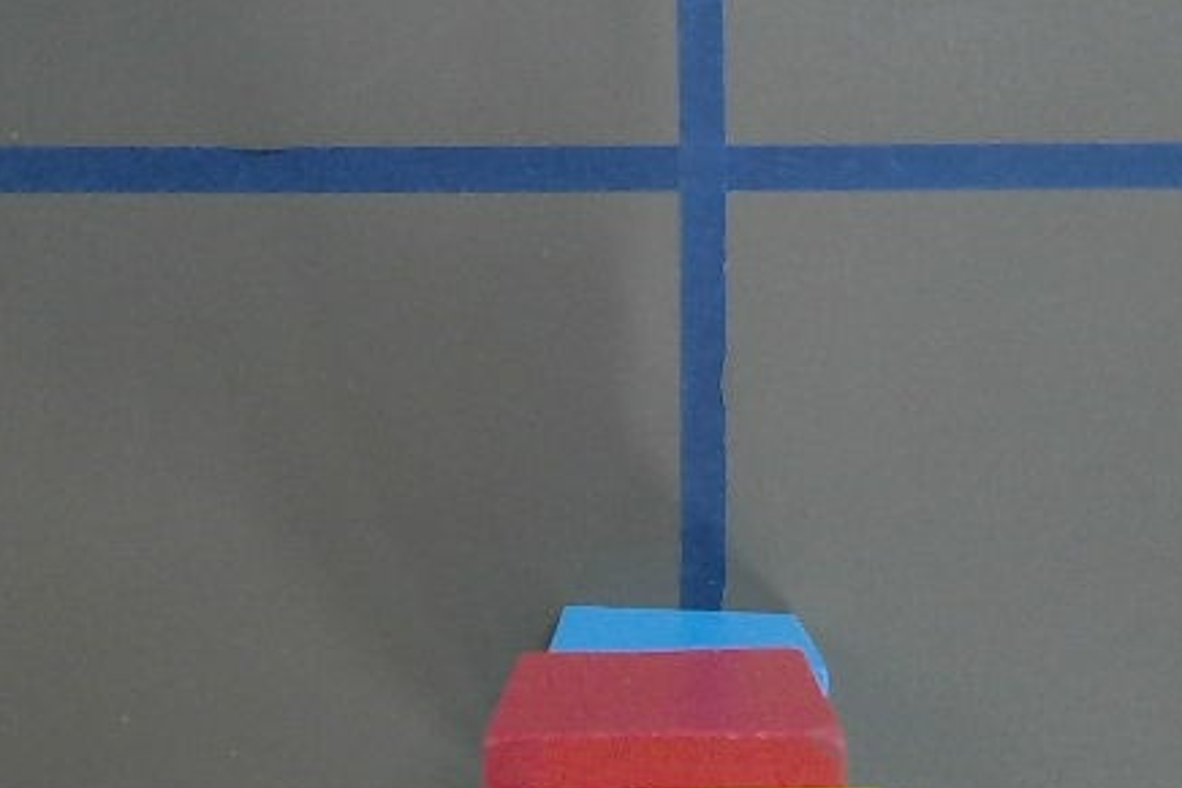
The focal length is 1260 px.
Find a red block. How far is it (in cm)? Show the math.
Position in the image: (705, 718)
Edge pixels: (485, 763), (820, 691)
Size in the image = sqrt((820 - 485)^2 + (763 - 691)^2) = 343 px
Real size ≈ 5.2 cm
Distance = focal length * real size / size in the image = 1260 * 5.2 / 343 = 19.1 cm
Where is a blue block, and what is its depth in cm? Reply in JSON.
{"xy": [591, 629], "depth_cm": 25.5}
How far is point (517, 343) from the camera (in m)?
0.270
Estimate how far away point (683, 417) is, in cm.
26.9
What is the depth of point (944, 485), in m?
0.269
